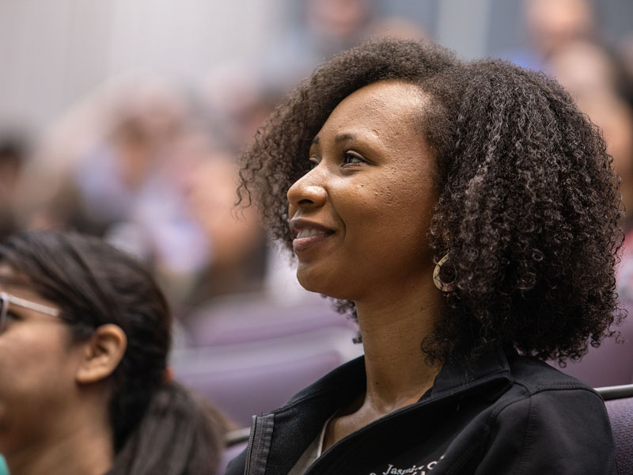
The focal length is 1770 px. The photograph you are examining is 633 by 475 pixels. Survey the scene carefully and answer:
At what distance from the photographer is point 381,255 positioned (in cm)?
267

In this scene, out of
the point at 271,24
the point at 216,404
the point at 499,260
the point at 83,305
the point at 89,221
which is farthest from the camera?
the point at 271,24

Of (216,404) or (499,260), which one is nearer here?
(499,260)

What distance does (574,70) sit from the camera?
20.5 feet

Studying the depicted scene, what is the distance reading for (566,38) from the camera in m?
6.97

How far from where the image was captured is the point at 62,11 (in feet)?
40.0

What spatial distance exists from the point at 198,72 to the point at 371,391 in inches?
335

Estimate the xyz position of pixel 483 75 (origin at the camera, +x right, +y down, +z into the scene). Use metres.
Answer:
(0.26, -0.26, 2.79)

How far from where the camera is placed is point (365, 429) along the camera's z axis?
256 centimetres

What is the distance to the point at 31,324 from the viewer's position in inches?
153

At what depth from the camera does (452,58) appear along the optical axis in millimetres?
3049

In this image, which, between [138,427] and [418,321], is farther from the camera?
[138,427]

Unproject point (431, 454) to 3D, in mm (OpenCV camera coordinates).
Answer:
(161, 303, 2475)

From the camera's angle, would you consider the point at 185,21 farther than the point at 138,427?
Yes

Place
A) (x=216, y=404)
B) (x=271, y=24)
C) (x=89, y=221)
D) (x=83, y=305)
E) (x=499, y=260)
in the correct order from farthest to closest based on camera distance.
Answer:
1. (x=271, y=24)
2. (x=89, y=221)
3. (x=216, y=404)
4. (x=83, y=305)
5. (x=499, y=260)

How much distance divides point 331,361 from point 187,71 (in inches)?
272

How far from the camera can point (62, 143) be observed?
32.1ft

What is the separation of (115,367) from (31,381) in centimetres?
26

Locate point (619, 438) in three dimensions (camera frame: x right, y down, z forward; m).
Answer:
(0.47, 0.31, 2.77)

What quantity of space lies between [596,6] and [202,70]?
4503 mm

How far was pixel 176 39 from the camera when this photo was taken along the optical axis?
37.9 ft

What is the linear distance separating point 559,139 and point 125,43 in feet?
30.9

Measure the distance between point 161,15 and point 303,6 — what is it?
2128 mm
